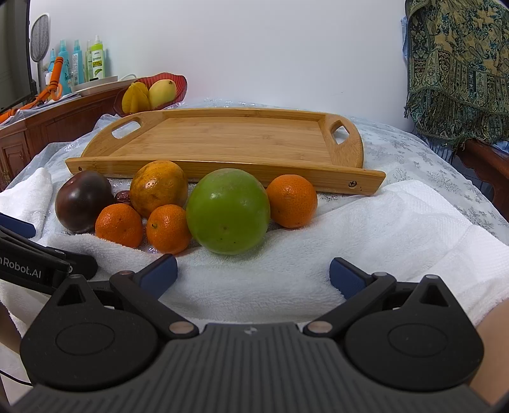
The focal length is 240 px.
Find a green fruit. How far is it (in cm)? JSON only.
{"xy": [228, 207], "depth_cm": 13.9}
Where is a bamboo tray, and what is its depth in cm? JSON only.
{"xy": [269, 144], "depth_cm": 30.0}
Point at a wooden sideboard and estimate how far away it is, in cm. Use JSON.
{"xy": [64, 122], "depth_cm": 42.5}
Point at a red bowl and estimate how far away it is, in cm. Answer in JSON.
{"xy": [181, 84], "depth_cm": 58.3}
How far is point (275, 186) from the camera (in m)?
0.174
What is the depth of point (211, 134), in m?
0.339
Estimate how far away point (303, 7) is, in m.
0.542
